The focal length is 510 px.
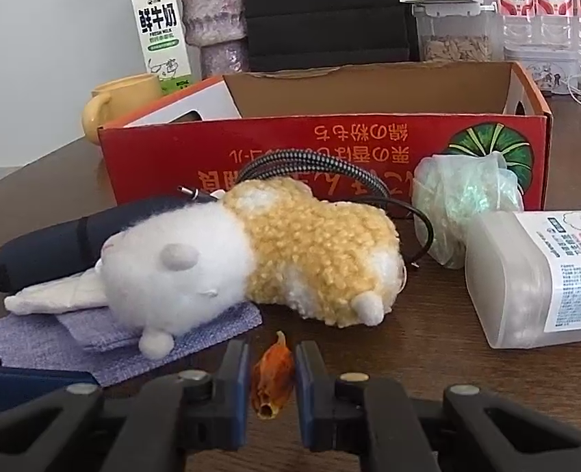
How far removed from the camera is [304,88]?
52.8 centimetres

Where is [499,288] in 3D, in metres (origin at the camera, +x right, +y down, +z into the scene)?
(0.081, 0.020, 0.186)

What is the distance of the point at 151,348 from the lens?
202mm

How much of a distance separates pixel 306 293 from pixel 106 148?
0.239 meters

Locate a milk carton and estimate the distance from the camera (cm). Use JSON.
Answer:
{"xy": [161, 33], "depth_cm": 74.7}

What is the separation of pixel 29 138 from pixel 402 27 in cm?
98.8

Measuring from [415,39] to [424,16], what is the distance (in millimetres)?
42

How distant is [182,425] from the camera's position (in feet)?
0.277

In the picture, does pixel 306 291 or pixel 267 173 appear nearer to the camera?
pixel 306 291

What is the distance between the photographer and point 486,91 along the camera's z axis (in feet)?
1.525

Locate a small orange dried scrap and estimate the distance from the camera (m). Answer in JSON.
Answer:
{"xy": [272, 376], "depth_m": 0.130}

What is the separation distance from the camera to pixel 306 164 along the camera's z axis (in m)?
0.252

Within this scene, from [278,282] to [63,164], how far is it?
47.3 centimetres

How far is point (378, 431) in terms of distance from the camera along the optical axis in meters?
0.077

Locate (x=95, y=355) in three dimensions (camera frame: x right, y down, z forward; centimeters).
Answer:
(-9.1, 5.6, 22.1)

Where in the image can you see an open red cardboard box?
(326, 144)

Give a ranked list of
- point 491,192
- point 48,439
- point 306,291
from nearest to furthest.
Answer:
point 48,439
point 306,291
point 491,192

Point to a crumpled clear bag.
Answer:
[465,194]

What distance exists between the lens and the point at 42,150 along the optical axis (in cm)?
118.8

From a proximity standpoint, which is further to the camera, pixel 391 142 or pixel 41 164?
pixel 41 164

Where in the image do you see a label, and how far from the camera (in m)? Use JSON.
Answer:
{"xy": [564, 277], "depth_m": 0.175}

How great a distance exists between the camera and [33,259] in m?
0.273
